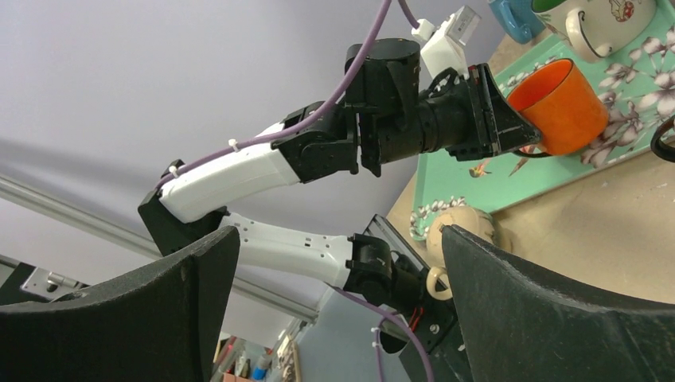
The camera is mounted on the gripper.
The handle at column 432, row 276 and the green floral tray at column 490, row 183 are 7 in apart.
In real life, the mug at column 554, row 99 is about 4 in long.
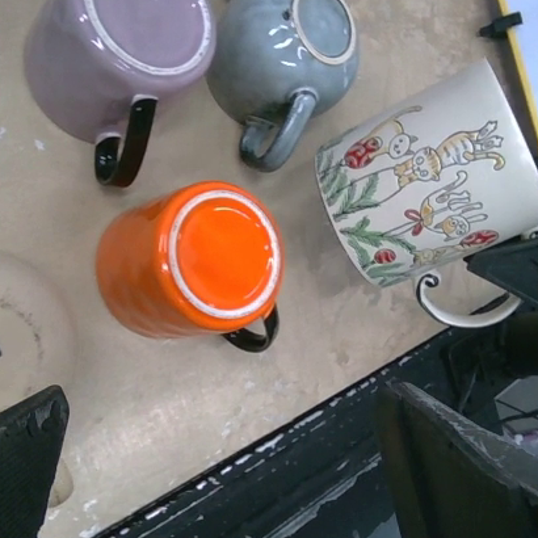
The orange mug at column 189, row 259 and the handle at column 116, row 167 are 3 in apart.
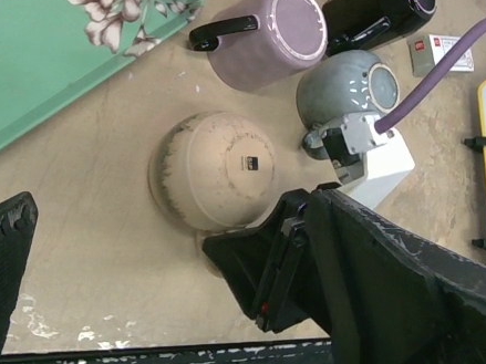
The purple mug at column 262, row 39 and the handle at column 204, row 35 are 2 in apart.
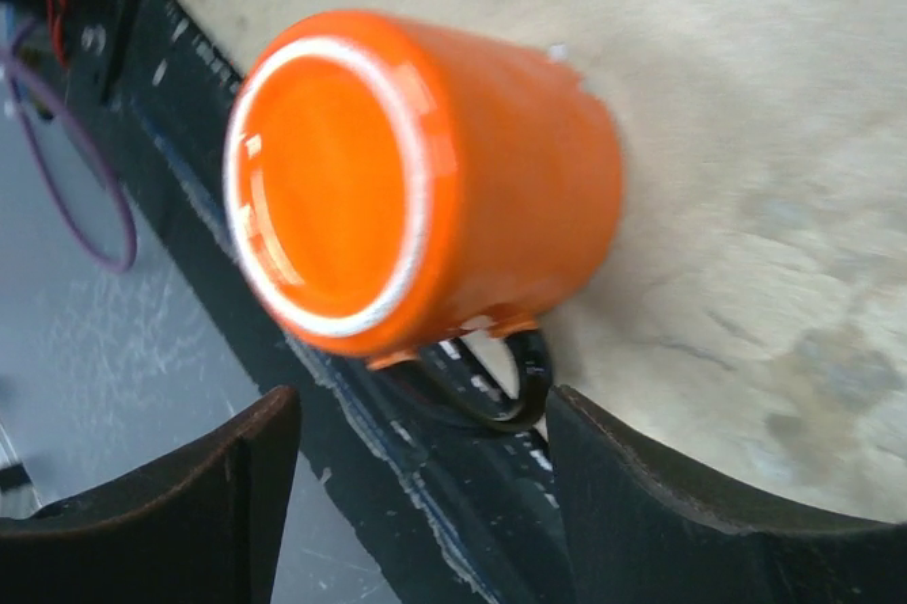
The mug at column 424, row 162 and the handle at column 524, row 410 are 4 in apart.
